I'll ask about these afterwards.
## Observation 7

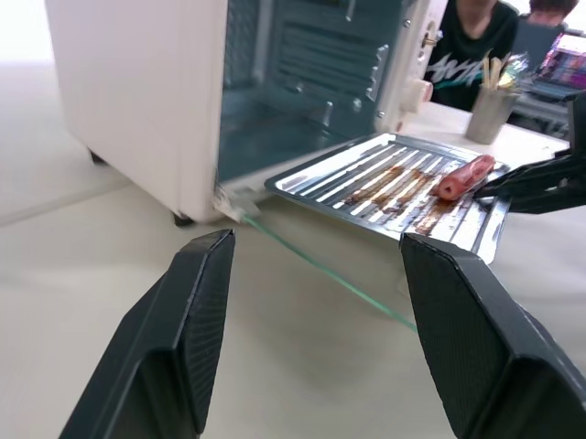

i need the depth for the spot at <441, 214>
11.0 inches
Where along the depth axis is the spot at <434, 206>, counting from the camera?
11.2 inches
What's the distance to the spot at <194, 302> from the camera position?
2.6 inches
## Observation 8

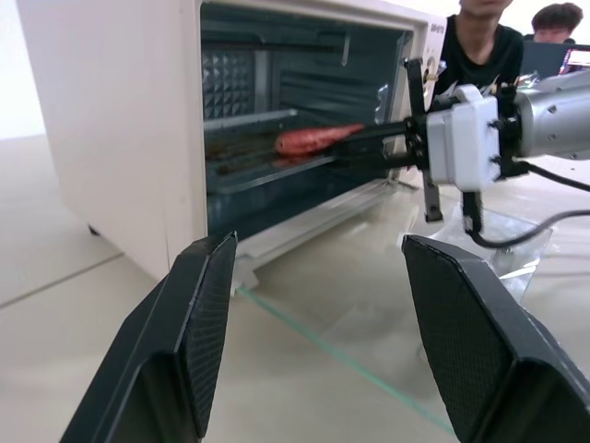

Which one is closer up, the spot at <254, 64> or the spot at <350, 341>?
The spot at <350, 341>
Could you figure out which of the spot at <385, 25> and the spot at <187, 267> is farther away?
The spot at <385, 25>
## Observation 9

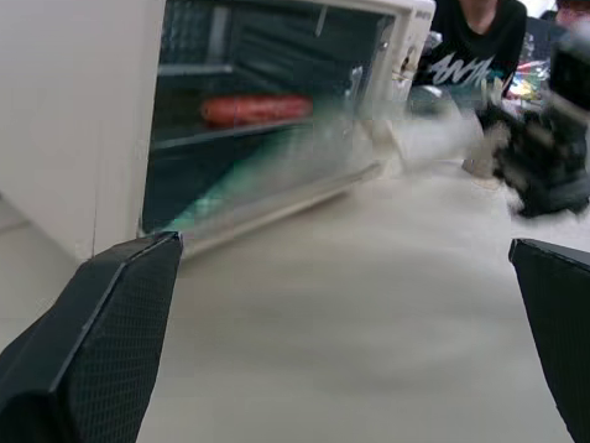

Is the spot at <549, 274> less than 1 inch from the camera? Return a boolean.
False
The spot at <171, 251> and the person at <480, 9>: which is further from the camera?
The person at <480, 9>
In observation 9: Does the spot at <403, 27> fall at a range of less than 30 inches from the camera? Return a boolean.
True
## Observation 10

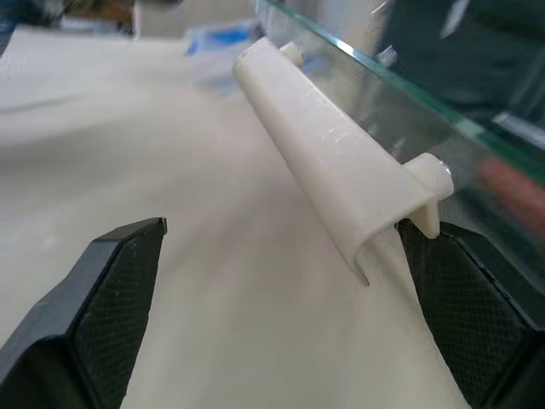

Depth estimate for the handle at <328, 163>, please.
3.7 inches
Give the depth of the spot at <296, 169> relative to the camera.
4.2 inches
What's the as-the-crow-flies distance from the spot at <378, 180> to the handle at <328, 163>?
0.6 inches
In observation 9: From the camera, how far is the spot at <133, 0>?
8.0 inches
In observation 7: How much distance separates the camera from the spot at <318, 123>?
19.7 inches
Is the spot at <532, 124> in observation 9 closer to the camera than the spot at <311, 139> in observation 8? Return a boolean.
False
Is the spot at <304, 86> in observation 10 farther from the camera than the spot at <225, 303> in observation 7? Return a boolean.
True
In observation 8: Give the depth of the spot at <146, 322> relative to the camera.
2.5 inches
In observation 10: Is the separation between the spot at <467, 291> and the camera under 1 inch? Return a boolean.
False
